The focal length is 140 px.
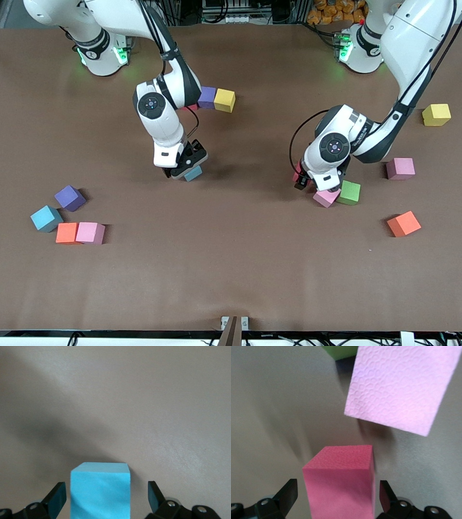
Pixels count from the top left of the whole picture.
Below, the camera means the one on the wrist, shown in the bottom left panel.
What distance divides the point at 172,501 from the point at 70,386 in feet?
0.630

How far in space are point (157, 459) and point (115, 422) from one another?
7.9 centimetres

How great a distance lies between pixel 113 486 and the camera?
5.27 inches

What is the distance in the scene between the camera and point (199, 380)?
0.662 feet

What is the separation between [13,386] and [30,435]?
0.263 feet

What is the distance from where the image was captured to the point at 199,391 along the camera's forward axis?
0.201 m

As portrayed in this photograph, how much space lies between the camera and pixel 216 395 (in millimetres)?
200

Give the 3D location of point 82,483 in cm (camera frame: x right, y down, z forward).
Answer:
(-3.3, 4.8, 13.5)

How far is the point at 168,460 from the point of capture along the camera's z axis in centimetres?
19.8

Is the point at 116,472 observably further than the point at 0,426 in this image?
No

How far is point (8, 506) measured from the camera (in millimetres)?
200

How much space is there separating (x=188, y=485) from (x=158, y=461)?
5.3 cm

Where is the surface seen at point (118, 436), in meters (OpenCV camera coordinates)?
(0.003, 0.006, 0.200)

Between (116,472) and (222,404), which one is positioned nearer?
(116,472)

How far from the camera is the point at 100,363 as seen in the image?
20.6 centimetres

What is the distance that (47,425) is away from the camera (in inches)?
8.02

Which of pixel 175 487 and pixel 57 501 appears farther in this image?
pixel 175 487
